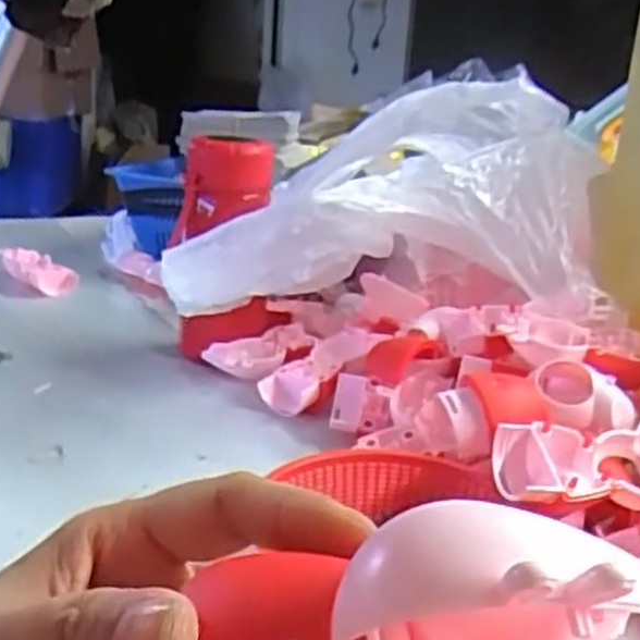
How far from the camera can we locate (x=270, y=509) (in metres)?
0.202

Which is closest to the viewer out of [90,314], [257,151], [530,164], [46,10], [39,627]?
[39,627]

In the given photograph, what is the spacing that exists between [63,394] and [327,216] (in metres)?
0.237

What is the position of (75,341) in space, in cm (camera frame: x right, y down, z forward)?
(-21.3, 1.9, 76.3)

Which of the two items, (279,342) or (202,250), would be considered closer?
(202,250)

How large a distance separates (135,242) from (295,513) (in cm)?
88.3

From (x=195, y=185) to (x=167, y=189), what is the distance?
0.298m

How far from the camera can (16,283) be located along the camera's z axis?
908 mm

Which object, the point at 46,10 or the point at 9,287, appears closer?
the point at 46,10

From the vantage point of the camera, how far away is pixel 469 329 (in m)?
0.595

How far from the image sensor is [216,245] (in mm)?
577

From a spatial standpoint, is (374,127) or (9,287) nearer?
(374,127)

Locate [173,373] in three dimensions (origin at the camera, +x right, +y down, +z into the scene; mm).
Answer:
(-117, 43, 699)

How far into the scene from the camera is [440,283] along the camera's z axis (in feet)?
2.430

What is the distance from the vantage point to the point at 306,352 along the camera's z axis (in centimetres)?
67.9

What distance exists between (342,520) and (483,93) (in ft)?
1.737

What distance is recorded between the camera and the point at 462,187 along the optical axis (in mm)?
593

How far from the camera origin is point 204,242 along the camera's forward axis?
581 millimetres

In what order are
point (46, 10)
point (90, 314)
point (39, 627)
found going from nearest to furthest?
point (39, 627) < point (46, 10) < point (90, 314)

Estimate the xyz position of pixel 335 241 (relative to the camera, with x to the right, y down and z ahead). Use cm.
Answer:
(1.1, -5.4, 59.5)

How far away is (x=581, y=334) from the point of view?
1.770 feet

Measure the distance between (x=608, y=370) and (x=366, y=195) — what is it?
0.627 feet

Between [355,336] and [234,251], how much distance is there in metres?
0.152
